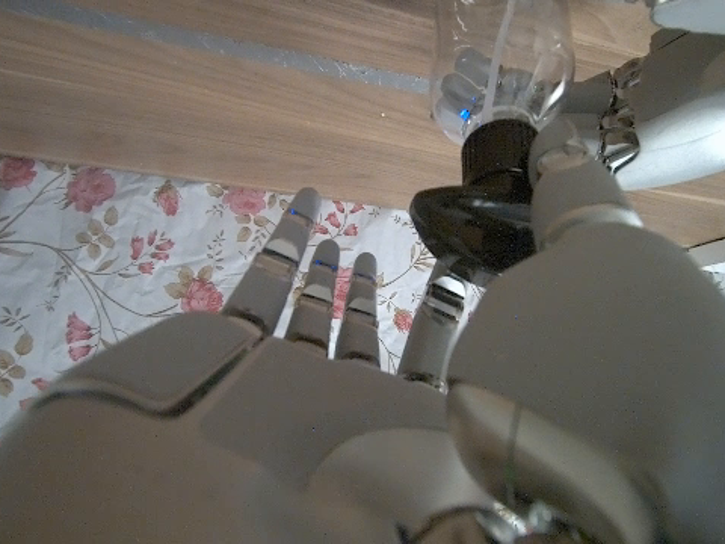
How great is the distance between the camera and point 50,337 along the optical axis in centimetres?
47.8

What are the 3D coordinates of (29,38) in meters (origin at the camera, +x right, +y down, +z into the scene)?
(-0.276, -0.179, 0.315)

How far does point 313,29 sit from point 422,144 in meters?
0.170

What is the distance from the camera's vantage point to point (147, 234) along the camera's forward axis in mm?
519

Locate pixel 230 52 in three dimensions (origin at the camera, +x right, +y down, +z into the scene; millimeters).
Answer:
(-112, -175, 308)

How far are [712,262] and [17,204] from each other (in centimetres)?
118.4

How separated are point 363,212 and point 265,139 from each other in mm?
199

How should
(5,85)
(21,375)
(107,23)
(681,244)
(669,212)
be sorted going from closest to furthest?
(107,23)
(5,85)
(21,375)
(669,212)
(681,244)

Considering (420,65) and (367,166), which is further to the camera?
(367,166)

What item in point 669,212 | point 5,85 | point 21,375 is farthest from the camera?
point 669,212

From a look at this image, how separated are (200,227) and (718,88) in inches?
22.14

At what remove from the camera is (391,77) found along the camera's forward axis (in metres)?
0.315

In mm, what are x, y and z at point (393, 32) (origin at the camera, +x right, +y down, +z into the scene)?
(26, -177, 274)

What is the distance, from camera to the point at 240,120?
1.286 feet

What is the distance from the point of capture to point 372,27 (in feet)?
0.893

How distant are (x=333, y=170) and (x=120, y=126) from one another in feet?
0.804

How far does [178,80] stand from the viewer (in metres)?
0.344

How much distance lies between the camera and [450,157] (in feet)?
1.392

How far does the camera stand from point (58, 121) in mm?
422

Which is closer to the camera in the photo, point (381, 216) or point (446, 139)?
point (446, 139)

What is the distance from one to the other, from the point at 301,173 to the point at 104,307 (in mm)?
318

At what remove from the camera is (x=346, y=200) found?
56.0 centimetres
